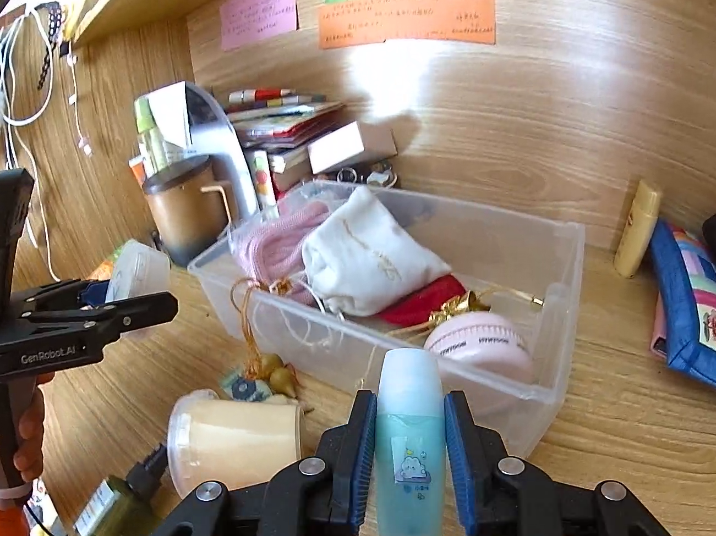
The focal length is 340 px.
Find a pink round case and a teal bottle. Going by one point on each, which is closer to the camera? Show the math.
Pink round case: at (481, 338), depth ≈ 16.5 cm
Teal bottle: at (410, 420), depth ≈ 10.7 cm
Depths: 10.7 < 16.5
Answer: teal bottle
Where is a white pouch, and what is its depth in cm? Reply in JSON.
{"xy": [361, 261], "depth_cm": 24.1}
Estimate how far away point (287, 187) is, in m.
0.349
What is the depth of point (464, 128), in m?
0.324
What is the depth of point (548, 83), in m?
0.254
